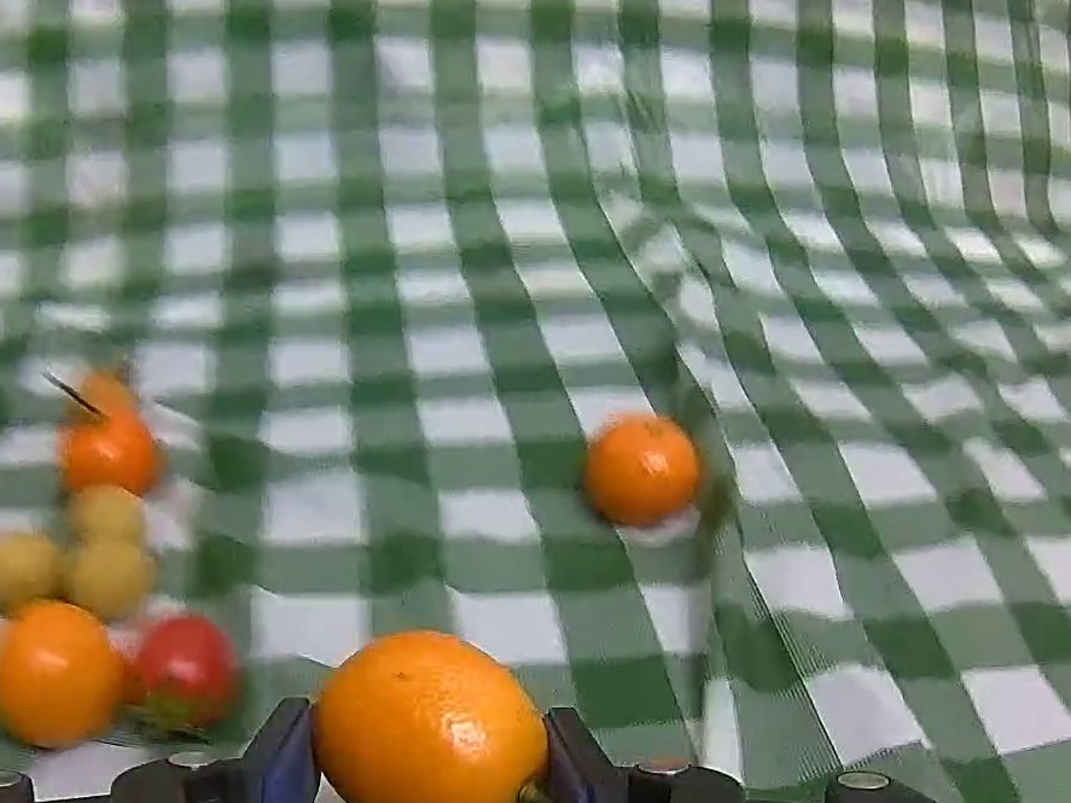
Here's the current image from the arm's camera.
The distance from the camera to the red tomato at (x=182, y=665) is 0.234 metres.
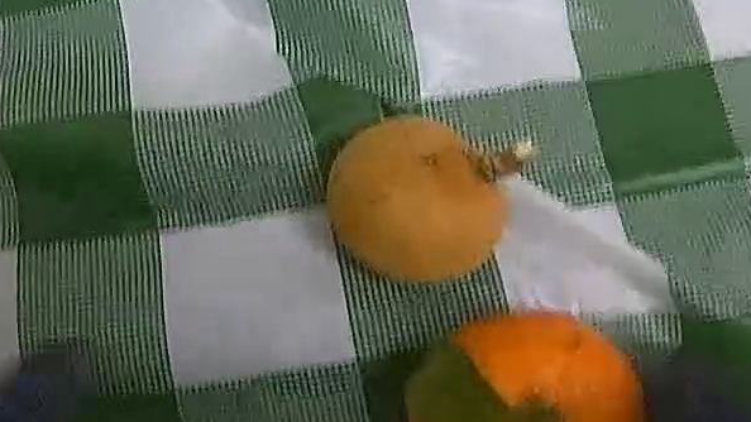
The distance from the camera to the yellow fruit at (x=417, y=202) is 0.156 metres.
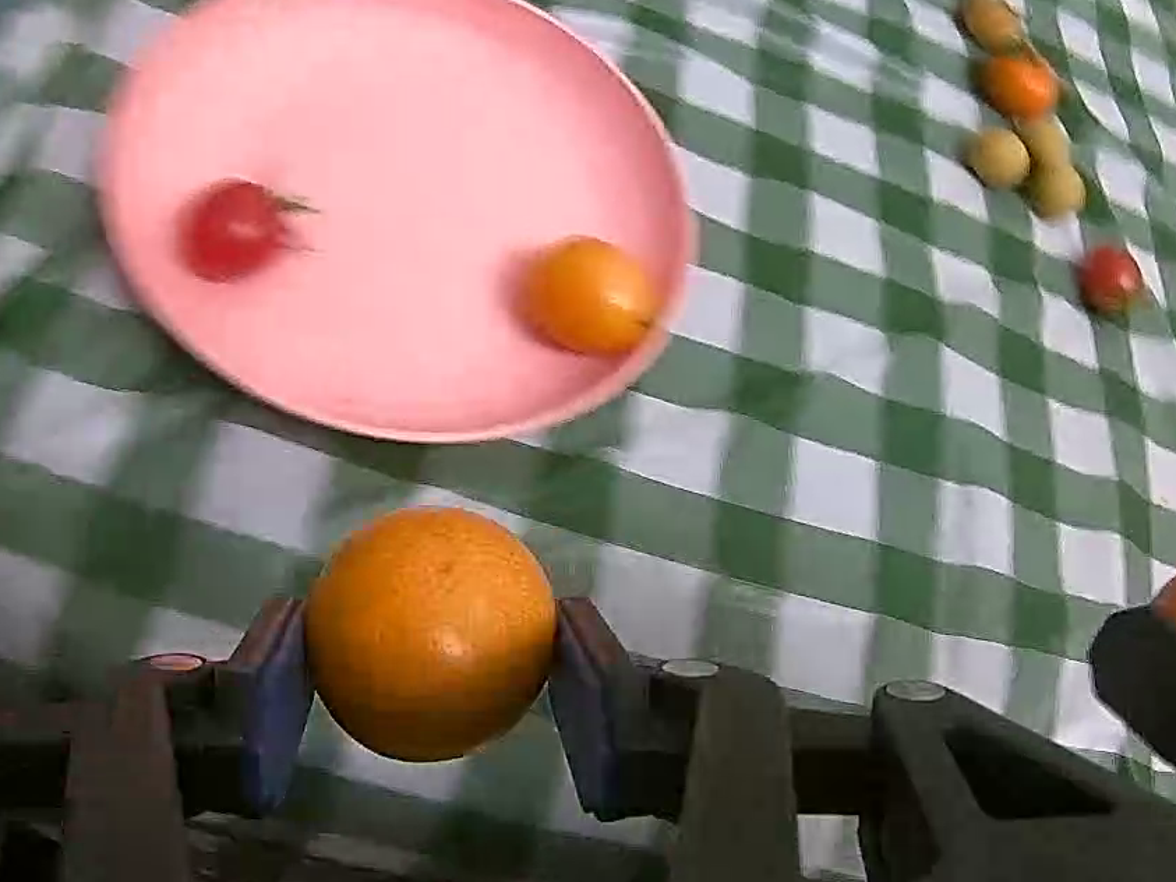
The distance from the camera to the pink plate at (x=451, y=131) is 0.375 metres.
